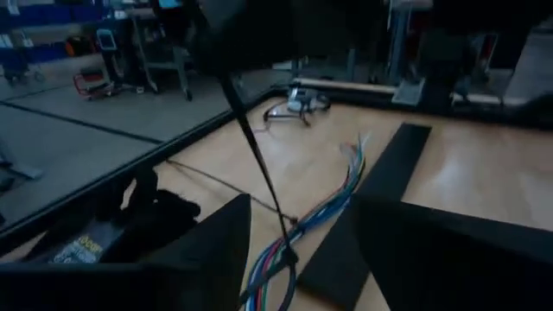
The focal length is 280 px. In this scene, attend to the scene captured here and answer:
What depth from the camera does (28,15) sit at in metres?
3.60

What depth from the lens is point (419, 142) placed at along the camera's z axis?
445 mm

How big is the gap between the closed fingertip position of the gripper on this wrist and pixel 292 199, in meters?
0.24

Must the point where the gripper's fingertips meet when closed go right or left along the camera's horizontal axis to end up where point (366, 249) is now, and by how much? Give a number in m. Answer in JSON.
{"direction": "right", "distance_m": 0.019}

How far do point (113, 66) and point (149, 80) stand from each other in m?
0.51

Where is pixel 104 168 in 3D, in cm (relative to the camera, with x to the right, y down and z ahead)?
(-127.1, 7.3, 202.7)

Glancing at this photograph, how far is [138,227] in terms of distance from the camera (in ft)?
0.80

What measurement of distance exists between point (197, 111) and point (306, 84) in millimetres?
2459

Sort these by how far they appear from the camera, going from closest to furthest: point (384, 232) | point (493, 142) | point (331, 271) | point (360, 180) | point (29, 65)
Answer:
point (384, 232) < point (331, 271) < point (360, 180) < point (493, 142) < point (29, 65)

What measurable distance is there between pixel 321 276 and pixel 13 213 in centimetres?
207.4

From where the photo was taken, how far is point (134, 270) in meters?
0.04

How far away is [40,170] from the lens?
2.00 m

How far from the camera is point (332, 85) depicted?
0.70 meters

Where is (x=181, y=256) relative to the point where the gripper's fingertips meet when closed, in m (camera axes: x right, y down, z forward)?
(-0.031, 0.002, -0.050)

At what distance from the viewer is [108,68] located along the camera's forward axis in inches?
141.04

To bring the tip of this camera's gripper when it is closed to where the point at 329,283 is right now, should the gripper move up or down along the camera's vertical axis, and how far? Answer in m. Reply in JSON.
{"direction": "down", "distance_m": 0.086}

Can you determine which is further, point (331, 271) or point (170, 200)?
point (170, 200)

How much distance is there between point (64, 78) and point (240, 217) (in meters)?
4.92

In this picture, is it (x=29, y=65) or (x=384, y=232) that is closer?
(x=384, y=232)

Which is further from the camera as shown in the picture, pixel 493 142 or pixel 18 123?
pixel 18 123

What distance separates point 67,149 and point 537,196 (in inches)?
112.40

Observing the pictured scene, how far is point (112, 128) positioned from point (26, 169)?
78.3 cm

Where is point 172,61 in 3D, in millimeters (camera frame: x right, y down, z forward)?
(-1327, -1207, 3491)

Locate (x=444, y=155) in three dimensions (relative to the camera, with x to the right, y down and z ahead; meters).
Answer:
(0.251, -0.003, 0.420)

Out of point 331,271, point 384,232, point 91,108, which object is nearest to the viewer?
point 384,232

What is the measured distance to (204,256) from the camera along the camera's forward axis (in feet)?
0.20

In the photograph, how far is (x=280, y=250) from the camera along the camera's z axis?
273 millimetres
